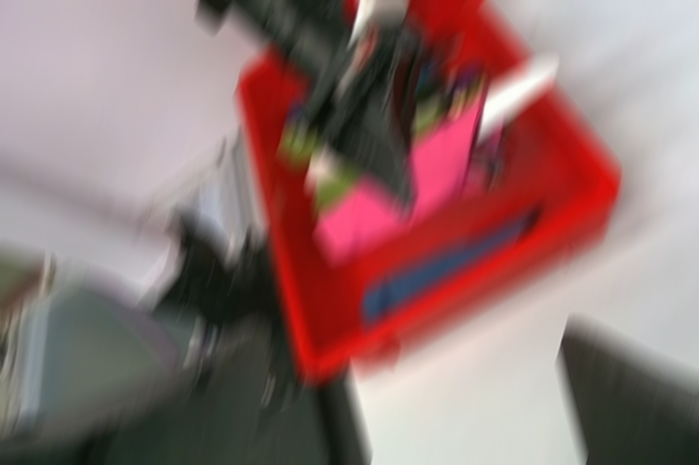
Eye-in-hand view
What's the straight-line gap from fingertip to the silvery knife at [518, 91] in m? 0.220 m
